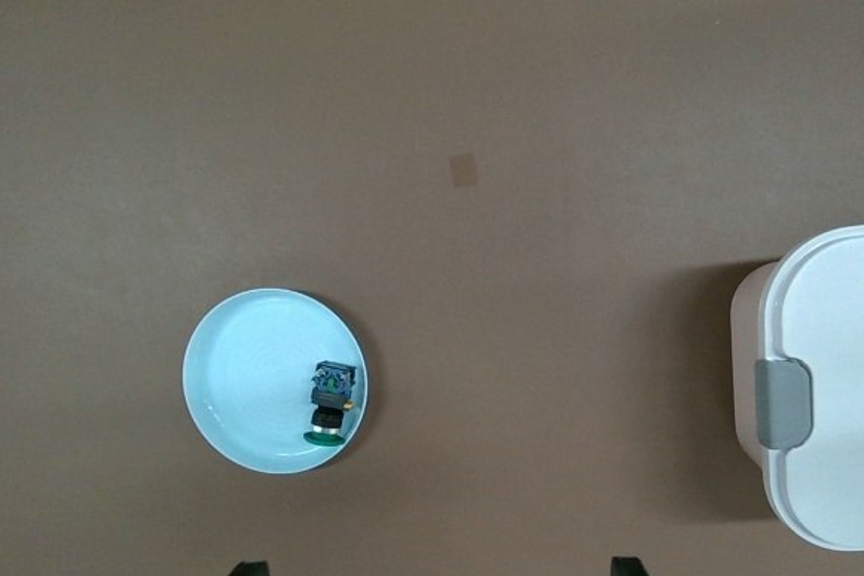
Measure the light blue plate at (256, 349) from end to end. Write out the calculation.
Physical size ~ 18.3 cm
Endpoints: (275, 289), (275, 472)
Size in the image = 472 - 289 = 183 px
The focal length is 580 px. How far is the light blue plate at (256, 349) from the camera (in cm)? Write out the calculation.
Depth = focal length * physical size / size in the image = 580 * 18.3 / 183 = 58.0 cm
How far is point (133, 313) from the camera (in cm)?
58.2
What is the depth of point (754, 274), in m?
0.49
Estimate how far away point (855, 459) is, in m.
0.41
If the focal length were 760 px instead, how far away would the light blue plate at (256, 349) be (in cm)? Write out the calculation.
Depth = focal length * physical size / size in the image = 760 * 18.3 / 183 = 76.0 cm
